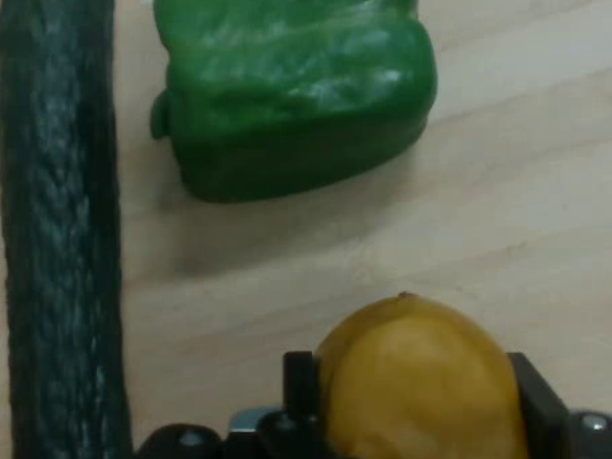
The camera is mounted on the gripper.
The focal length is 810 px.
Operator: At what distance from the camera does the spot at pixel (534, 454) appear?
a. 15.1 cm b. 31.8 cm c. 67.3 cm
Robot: a
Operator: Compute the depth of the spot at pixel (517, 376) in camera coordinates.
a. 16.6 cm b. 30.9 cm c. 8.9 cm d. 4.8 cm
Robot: a
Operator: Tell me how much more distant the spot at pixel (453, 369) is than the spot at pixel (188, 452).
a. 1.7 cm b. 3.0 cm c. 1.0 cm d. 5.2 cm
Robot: b
